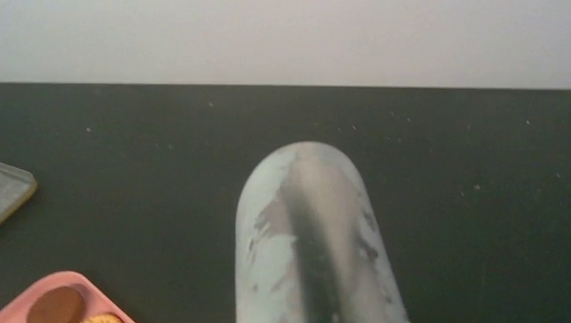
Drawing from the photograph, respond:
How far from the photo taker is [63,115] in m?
0.604

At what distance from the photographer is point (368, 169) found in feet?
1.510

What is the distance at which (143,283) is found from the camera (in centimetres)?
38.8

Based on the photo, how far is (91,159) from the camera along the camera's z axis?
20.65 inches

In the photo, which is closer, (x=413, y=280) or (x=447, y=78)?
(x=413, y=280)

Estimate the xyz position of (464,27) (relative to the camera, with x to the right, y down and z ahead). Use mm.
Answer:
(234, -175, 508)

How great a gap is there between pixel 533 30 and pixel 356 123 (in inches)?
10.11

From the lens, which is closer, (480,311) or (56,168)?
(480,311)

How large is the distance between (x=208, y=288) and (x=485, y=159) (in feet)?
1.089

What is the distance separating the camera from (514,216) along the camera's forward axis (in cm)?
39.4

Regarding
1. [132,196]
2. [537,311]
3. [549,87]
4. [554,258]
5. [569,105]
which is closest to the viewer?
[537,311]

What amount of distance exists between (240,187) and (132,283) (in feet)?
0.486

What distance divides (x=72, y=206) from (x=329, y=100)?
34.6 centimetres

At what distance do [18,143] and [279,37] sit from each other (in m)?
0.387

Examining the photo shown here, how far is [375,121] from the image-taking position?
0.520m

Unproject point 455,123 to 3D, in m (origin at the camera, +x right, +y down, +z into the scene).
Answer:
(0.217, -0.048, 0.502)

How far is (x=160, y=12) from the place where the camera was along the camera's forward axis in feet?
1.861

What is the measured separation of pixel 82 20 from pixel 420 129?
1.659 ft

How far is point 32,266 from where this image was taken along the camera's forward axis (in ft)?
1.370

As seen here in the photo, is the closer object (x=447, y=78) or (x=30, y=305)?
(x=30, y=305)

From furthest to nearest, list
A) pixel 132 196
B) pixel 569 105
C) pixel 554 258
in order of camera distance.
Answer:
pixel 569 105
pixel 132 196
pixel 554 258

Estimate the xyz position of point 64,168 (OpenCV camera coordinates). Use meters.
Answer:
(-0.275, 0.008, 0.517)

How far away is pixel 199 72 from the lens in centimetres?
63.1
